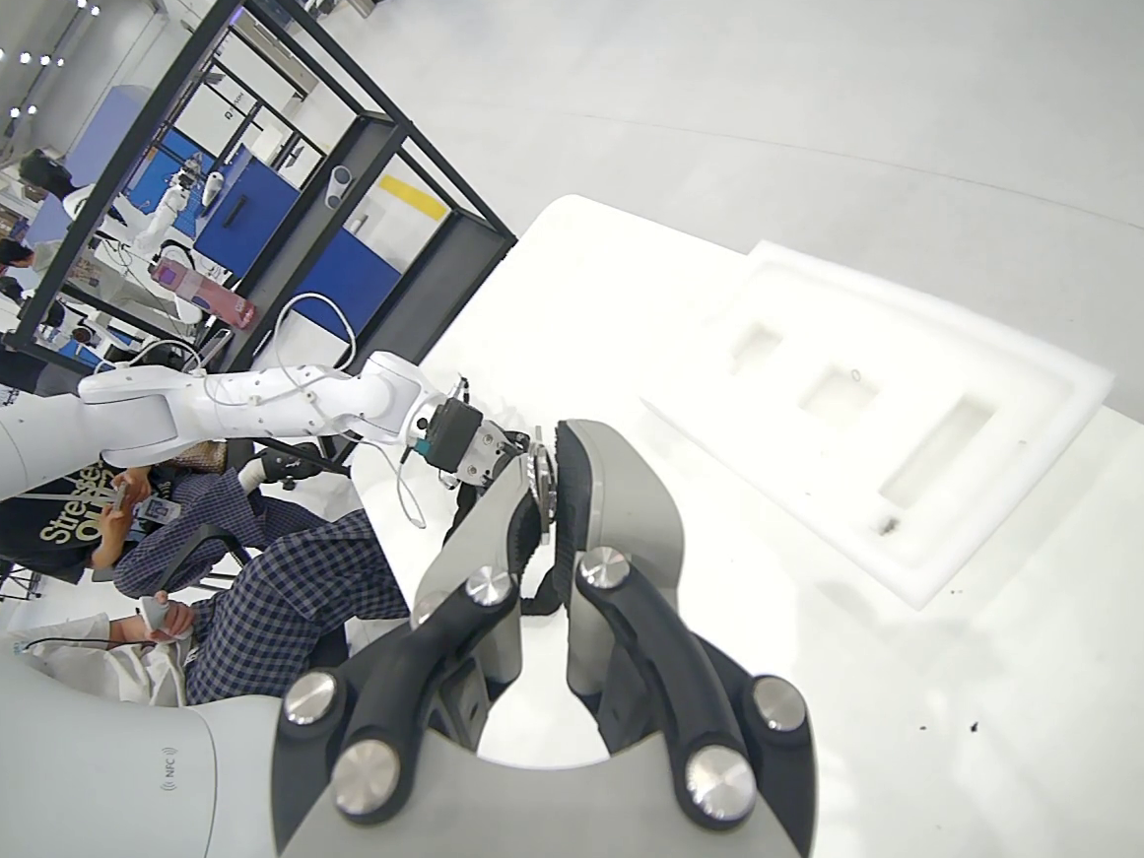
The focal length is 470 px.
Not the length, the width: how wide is the foam tray at 892,416?
It measures about 20.7 centimeters.
Please, the length of the foam tray at 892,416?
Around 29.7 centimeters, longest side.
How far is the foam tray at 892,416 away from the small metal key at 542,479?
Close to 36.4 centimeters.
